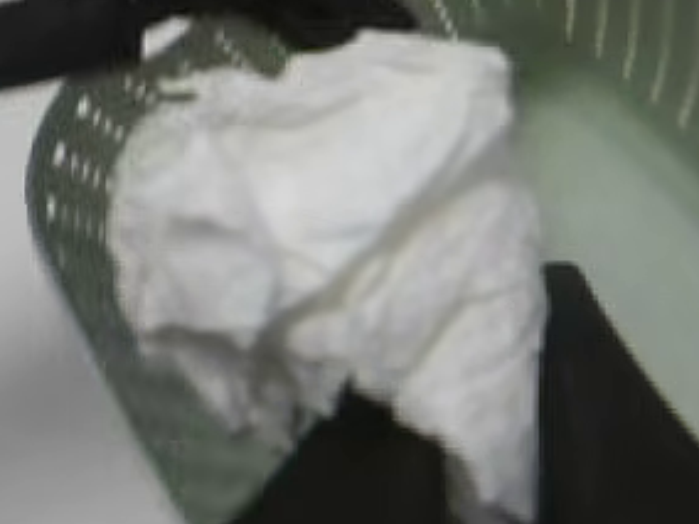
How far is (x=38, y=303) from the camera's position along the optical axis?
1.383ft

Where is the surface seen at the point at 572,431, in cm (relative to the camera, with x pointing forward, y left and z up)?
(8.8, -1.6, -1.2)

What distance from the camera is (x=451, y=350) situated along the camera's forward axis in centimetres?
10.1

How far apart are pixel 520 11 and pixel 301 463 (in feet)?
0.998

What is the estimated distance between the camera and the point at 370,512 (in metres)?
0.081

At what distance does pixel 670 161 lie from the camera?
0.357 meters

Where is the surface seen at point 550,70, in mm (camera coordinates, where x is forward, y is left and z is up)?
(377, -63, 61)

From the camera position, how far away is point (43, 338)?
1.370ft

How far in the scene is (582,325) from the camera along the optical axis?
0.340 ft

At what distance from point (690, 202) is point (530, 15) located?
77 mm

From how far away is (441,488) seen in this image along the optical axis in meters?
0.089

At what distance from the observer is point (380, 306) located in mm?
102

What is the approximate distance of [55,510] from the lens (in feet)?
1.314

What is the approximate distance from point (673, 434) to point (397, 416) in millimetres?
20

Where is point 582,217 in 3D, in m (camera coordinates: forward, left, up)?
(0.364, -0.071, 0.013)
